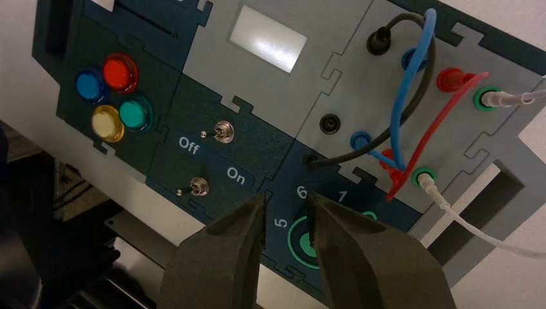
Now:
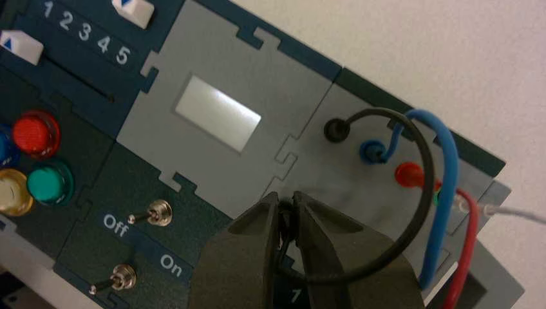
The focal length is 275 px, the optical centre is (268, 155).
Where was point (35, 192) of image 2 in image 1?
[126, 121]
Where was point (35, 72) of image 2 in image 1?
[112, 19]
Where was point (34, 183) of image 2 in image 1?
[124, 114]
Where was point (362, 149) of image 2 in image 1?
[404, 58]
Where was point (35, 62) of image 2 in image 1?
[111, 9]
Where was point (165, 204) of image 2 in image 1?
[227, 124]
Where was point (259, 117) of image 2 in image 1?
[305, 39]
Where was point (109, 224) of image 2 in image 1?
[184, 145]
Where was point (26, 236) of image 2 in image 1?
[123, 158]
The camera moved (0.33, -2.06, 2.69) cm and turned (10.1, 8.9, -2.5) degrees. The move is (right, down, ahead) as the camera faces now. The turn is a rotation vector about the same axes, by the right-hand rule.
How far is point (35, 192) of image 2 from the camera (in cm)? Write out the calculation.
Same point in image 1: (126, 121)
Lens distortion: small
With the camera's turn undone = (126, 121) rotated by (-10.1, -8.9, 2.5) degrees = (69, 161)
Parallax in x = 69 - 35 = 34 px
Pixels from centre = 69 - 268 = -199 px
Depth = (focal length * move right - pixels from centre * move ahead) / parallax = (275 * 0.33 - (-199) * 2.69) / 34 = (90.75 - (-535.31)) / 34 = 626.06 / 34 = 18.4 cm
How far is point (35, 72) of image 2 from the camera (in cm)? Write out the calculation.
Same point in image 1: (112, 19)
Lens distortion: small
With the camera's turn undone = (112, 19) rotated by (-10.1, -8.9, 2.5) degrees = (70, 57)
Parallax in x = 70 - 35 = 35 px
Pixels from centre = 70 - 268 = -198 px
Depth = (focal length * move right - pixels from centre * move ahead) / parallax = (275 * 0.33 - (-198) * 2.69) / 35 = (90.75 - (-532.62)) / 35 = 623.37 / 35 = 17.8 cm
